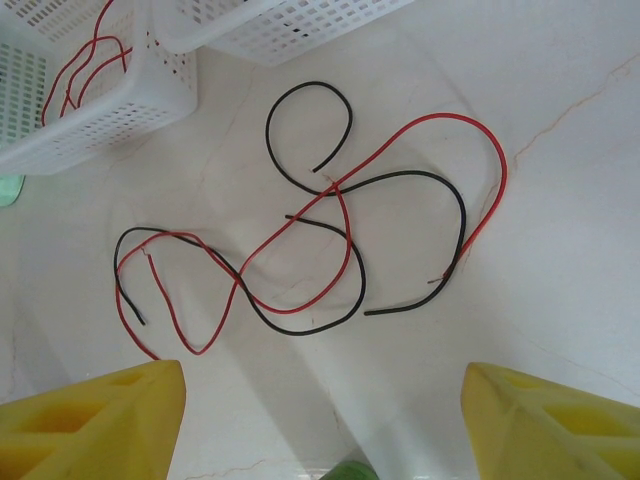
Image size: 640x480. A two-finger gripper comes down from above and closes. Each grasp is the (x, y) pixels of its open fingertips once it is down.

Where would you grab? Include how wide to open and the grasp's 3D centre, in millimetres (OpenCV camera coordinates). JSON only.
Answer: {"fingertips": [[215, 270], [229, 248]], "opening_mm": 26, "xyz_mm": [-90, 18, 369]}

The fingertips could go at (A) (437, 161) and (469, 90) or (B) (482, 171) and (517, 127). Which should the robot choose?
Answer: A

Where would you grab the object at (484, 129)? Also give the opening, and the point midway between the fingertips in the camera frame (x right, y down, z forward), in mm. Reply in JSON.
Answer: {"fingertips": [[448, 144], [466, 108]], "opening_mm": 29, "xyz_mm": [100, -81, 280]}

